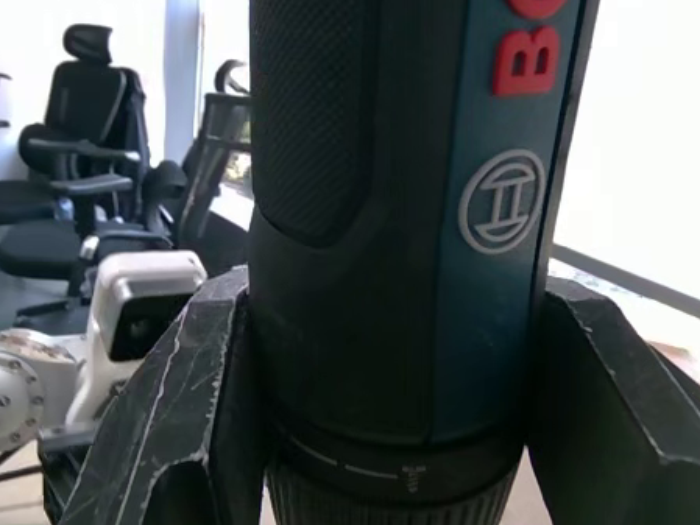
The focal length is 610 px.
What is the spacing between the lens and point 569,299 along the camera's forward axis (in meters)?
0.076

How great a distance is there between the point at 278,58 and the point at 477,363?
0.039 m

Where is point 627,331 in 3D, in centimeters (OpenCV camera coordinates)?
(3.2, 0.8, 7.1)

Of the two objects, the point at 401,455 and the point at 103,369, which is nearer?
the point at 401,455

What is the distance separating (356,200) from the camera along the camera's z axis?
0.198 ft

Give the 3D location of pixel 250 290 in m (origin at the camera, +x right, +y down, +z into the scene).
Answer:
(-0.012, 0.003, 0.077)

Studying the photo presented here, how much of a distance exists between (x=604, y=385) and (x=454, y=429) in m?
0.018

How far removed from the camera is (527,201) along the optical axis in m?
0.063

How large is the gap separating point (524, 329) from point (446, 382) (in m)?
0.011

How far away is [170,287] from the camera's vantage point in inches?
11.07

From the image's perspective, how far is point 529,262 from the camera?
0.219 ft

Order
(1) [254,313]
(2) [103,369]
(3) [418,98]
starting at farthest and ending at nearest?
(2) [103,369]
(1) [254,313]
(3) [418,98]

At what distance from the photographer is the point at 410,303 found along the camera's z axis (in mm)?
64

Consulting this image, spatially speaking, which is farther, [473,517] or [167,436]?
[473,517]

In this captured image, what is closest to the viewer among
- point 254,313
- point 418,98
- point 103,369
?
point 418,98

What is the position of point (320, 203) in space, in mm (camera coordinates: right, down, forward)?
(-3, -6, 62)

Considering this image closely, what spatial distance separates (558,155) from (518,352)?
0.024 metres

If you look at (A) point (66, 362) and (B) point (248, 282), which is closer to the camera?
(B) point (248, 282)

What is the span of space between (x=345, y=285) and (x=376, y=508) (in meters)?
0.030

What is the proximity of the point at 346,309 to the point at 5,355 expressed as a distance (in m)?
0.331

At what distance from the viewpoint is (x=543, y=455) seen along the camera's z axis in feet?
0.268

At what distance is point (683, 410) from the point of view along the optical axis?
0.061 m

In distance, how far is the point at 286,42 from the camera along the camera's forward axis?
5.9 centimetres
